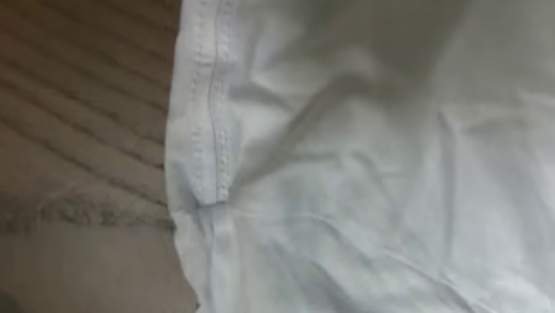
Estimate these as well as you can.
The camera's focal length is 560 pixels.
does the camera sit more than 110 millimetres from pixel (101,63)
Answer yes or no. Answer: Yes
How distant is pixel (151,132) from pixel (524,76) (mm)? No need to be exact. Say it as you would aloud. Answer: One hundred eight millimetres
Please tell me the depth of pixel (151,132) as seen from the camera. [mm] No need to be exact. Say it as you would aloud. Answer: One hundred sixty-five millimetres
What's the camera's distance to pixel (128,253) (mm)? No need to be exact. Say it as you would aloud. Answer: One hundred seventy-three millimetres
What is the distance between the camera and pixel (478,151) (mm)? No need to be exact. Say it as you would aloud. Answer: One hundred sixty-two millimetres
Estimate how far from the lens pixel (203,229) is. [mm] No need to be exact. Say it as you would aloud. Answer: One hundred seventy millimetres
Camera-to-pixel (376,120) range (mm)? No need to be exact. Say it as you would aloud. Answer: One hundred sixty-two millimetres
